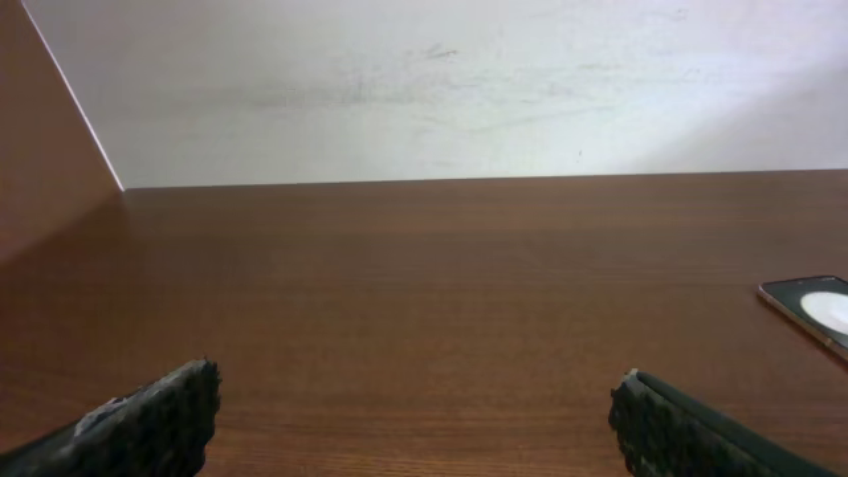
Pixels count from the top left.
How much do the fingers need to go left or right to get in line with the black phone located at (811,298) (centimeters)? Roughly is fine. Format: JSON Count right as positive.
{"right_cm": 31}
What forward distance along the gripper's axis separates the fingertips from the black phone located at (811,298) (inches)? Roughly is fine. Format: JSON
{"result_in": 9}
